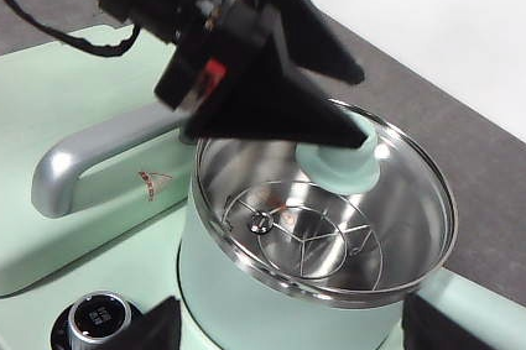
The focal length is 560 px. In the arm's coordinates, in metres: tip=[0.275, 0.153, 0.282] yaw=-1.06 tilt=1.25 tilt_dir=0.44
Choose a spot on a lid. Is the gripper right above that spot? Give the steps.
Lid: at (324, 212)
Where the gripper would land: below the image
Error right in the image ~ 0.056 m
Error up in the image ~ 0.200 m
Image right, in the arm's axes = (cos(yaw), sin(yaw)) = (cos(-1.06), sin(-1.06)) = (0.489, -0.872)
Image up, in the arm's axes = (-sin(yaw), cos(yaw)) = (0.872, 0.489)
Move = error right * image right + error up * image up = 0.056 * (0.489, -0.872) + 0.200 * (0.872, 0.489) = (0.202, 0.049) m
Goal = tip + move = (0.275, 0.153) + (0.202, 0.049) = (0.477, 0.202) m
Length of the move = sqrt(0.202**2 + 0.049**2) = 0.208 m
Lined up (within 0.02 m)? 0.208 >= 0.02, so no
